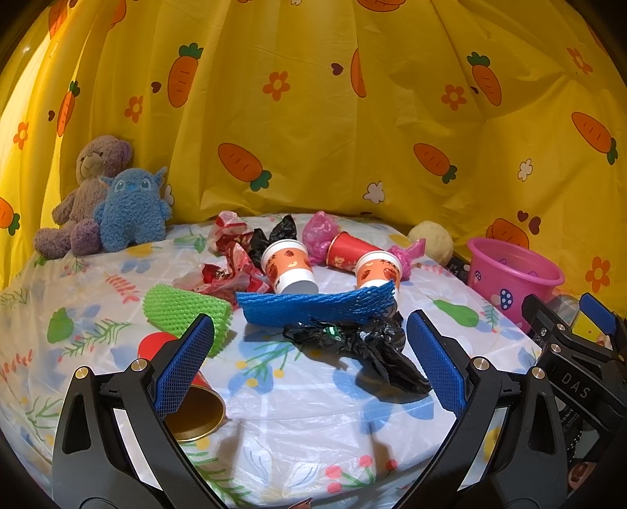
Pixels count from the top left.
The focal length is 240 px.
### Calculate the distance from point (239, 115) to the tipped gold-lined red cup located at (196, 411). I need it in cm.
61.4 centimeters

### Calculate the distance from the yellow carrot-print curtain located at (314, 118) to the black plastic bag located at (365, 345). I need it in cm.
48.7 centimeters

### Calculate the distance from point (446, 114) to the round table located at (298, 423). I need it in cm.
78.8 centimeters

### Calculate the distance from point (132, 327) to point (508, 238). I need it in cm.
87.1 centimeters

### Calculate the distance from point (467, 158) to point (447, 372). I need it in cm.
77.5 centimeters

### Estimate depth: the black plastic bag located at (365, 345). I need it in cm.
21.5 centimeters

